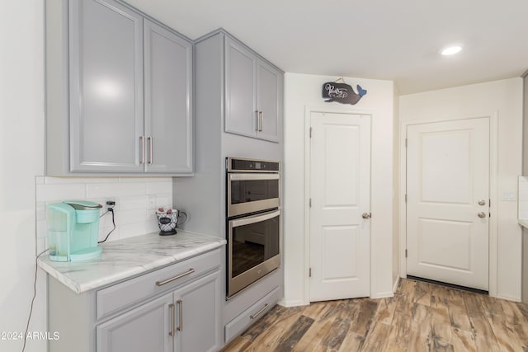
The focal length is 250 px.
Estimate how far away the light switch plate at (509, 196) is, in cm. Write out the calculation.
Edges: (500, 195), (517, 195)
Physical size ≈ 17.7 cm
Apparent size = 517 - 500 = 17 px
Distance from the camera = focal length * physical size / apparent size = 250 * 17.7 / 17 = 260.3 cm
